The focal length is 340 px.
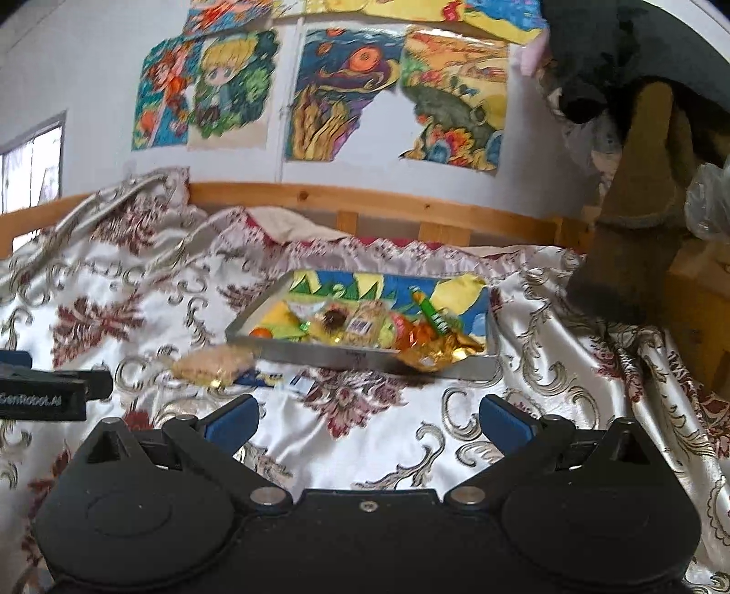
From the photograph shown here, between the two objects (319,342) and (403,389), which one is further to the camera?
(319,342)

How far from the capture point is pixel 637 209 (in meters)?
0.301

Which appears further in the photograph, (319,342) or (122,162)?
(122,162)

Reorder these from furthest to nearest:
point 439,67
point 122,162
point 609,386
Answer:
point 122,162 → point 439,67 → point 609,386

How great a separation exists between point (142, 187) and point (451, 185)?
2.295 ft

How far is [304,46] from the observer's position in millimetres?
650

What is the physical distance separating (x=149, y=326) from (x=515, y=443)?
0.465 metres

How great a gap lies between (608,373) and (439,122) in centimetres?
65.2

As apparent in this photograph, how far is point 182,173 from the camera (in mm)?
715

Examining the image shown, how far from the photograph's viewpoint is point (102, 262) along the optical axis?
46.6cm

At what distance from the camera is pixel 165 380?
0.314 metres

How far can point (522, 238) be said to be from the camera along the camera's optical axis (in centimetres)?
70.5

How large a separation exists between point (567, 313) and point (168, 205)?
2.594 feet

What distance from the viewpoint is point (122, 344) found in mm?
342

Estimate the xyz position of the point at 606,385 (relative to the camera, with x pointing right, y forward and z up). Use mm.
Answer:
(258, 302, -76)

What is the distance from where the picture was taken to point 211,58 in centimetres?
67.0

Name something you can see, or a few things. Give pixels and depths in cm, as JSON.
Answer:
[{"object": "crinkled gold foil packet", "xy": [434, 353], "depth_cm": 34.8}]

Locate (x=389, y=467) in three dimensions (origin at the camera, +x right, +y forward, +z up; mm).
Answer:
(18, 273, -130)
